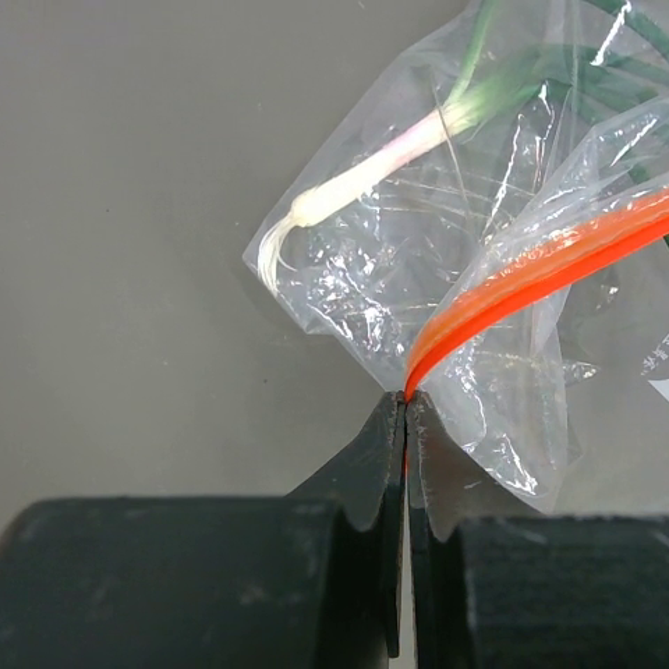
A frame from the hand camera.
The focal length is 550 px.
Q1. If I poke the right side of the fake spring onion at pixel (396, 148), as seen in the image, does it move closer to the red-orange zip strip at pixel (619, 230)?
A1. No.

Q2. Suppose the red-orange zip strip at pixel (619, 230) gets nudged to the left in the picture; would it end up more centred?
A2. Yes.

